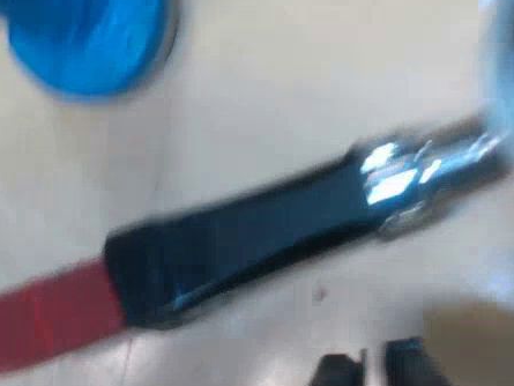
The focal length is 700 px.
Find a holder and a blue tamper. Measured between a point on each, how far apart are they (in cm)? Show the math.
Holder: pixel (245, 239), depth ≈ 17.4 cm
Blue tamper: pixel (83, 20), depth ≈ 18.5 cm
Gap in the image plane ≈ 7.2 cm
Depth gap = 18.5 − 17.4 = 1.1 cm
Distance = √(gap in the image plane² + depth gap²) = √(7.2² + 1.1²) = 7.3 cm
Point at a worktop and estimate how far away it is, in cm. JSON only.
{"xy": [326, 101], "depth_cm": 19.3}
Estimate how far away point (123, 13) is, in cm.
19.0
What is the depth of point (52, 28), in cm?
18.0
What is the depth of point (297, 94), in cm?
19.5
